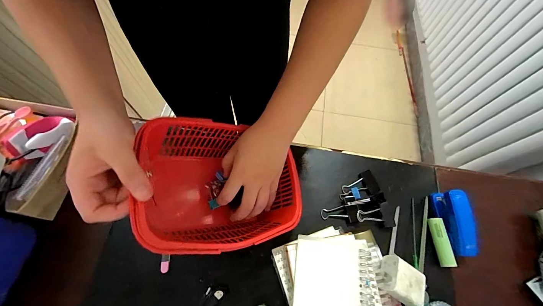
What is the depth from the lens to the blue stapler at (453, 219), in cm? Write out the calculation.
Opposite edges: (447, 190), (470, 257)
Physical span across the line of sight: about 11.4 cm
Apparent span = sqrt((470 - 447)^2 + (257 - 190)^2) = 71 px
Focal length: about 230 px
Distance = focal length * physical span / apparent span = 230 * 11.4 / 71 = 36.9 cm
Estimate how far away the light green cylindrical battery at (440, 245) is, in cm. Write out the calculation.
Opposite edges: (433, 217), (449, 267)
Physical span across the line of sight: about 8.5 cm
Apparent span = sqrt((449 - 433)^2 + (267 - 217)^2) = 52 px
Distance = focal length * physical span / apparent span = 230 * 8.5 / 52 = 37.6 cm
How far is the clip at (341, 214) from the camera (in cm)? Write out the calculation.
Opposite edges: (320, 213), (356, 215)
Physical span across the line of sight: about 6.1 cm
Apparent span = sqrt((356 - 320)^2 + (215 - 213)^2) = 36 px
Distance = focal length * physical span / apparent span = 230 * 6.1 / 36 = 39.0 cm
